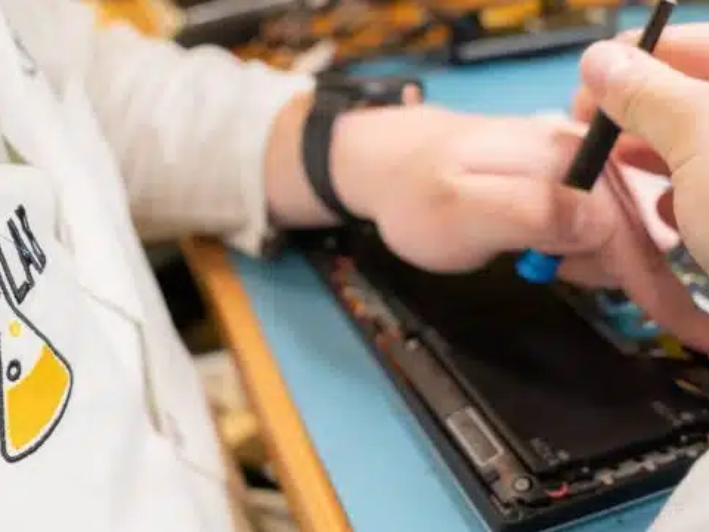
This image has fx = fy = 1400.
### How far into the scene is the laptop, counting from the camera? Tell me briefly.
749 millimetres, roughly.

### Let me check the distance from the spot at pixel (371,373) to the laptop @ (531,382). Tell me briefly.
Roughly 102 millimetres.

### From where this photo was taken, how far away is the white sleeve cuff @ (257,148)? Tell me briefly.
Around 941 millimetres.

